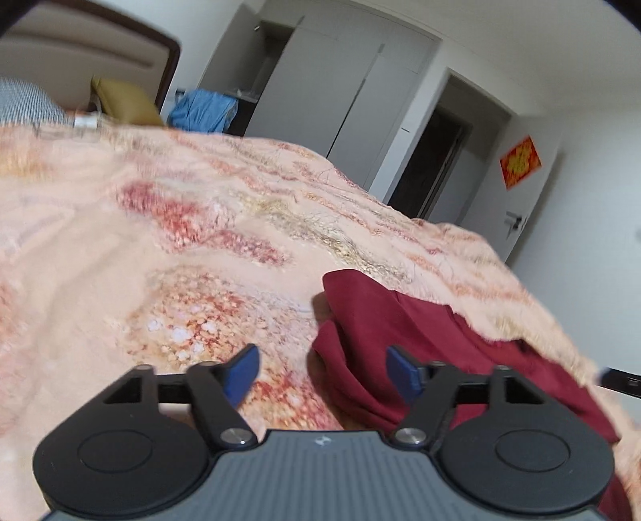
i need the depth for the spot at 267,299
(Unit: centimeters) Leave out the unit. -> 24.4
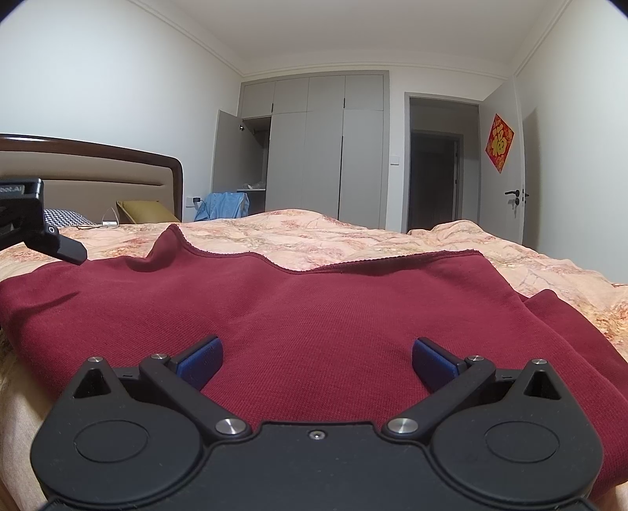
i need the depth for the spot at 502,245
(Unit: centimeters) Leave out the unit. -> 74.6
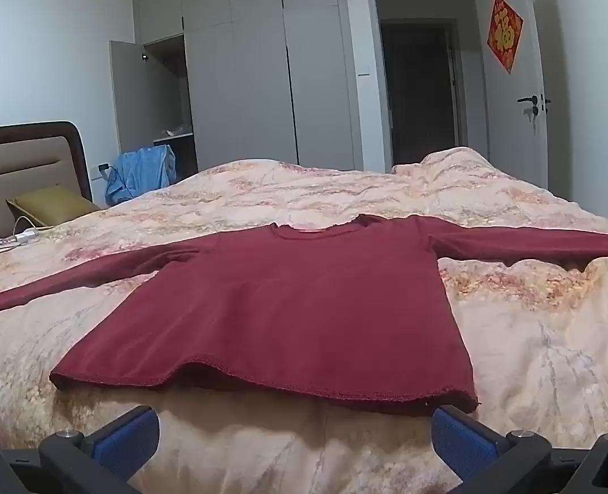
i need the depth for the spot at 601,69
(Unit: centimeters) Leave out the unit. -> 183.2
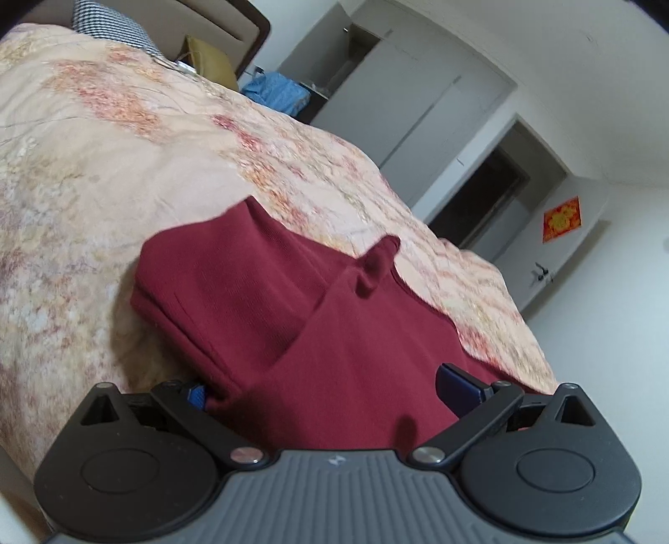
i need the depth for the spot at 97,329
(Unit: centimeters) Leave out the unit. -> 10.7
